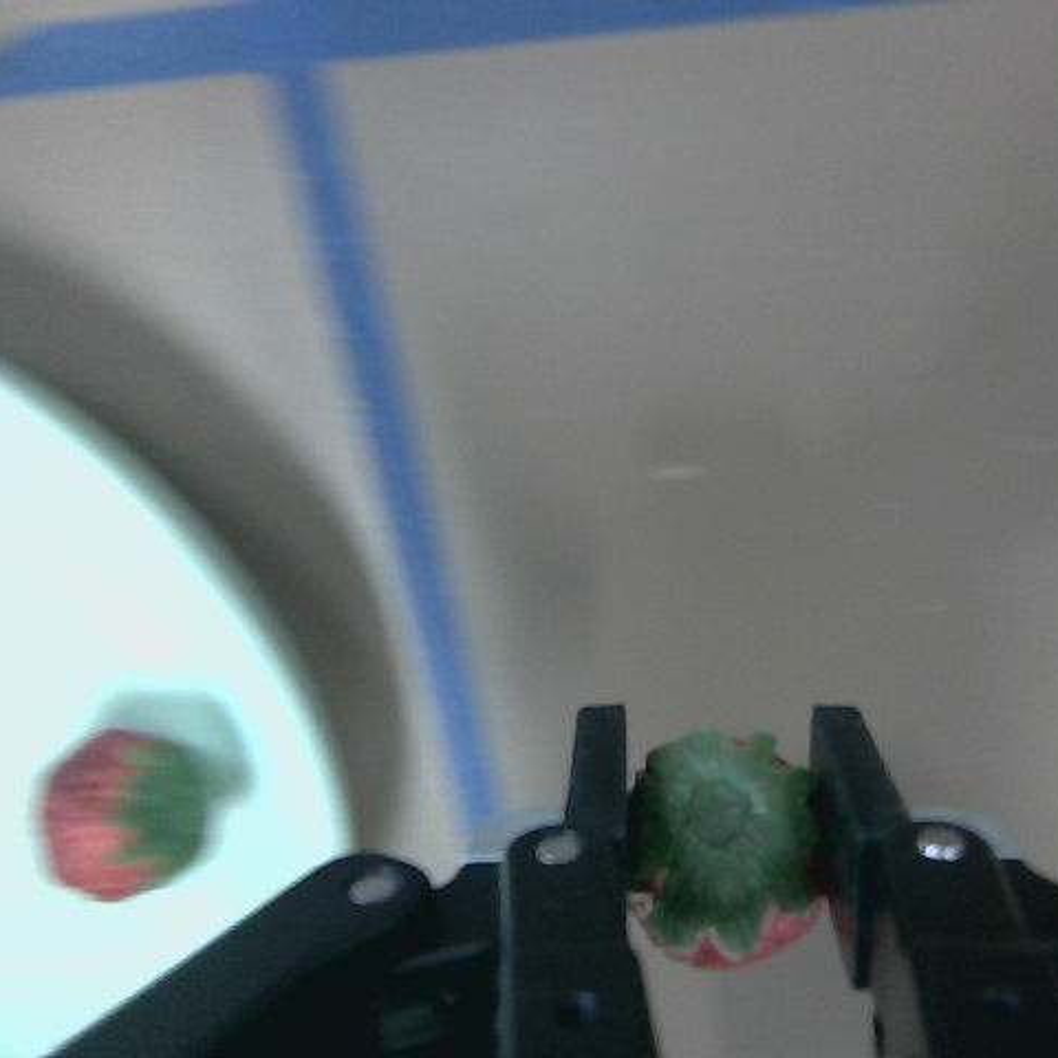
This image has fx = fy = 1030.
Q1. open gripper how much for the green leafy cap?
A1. Approx. 2.3 cm

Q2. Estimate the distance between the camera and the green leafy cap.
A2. Approx. 13.0 cm

